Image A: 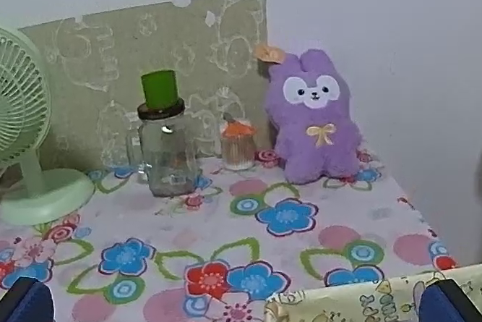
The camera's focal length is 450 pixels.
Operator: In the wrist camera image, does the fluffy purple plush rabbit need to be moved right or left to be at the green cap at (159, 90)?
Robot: left
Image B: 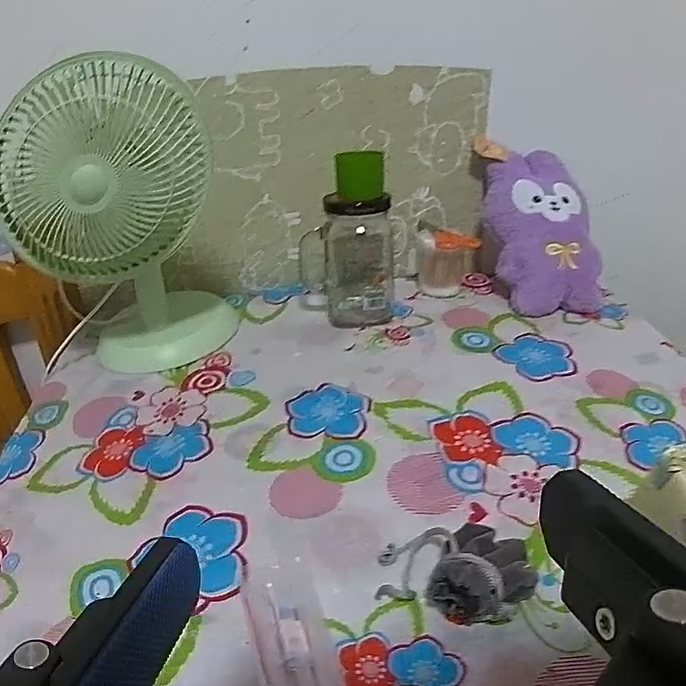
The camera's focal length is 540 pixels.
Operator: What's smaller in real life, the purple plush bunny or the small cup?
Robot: small cup
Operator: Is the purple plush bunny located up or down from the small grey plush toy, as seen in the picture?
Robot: up
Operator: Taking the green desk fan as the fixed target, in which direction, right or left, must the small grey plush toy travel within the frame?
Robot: left
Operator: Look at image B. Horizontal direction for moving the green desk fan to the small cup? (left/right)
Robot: right
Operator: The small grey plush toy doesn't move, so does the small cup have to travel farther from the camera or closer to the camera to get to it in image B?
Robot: closer
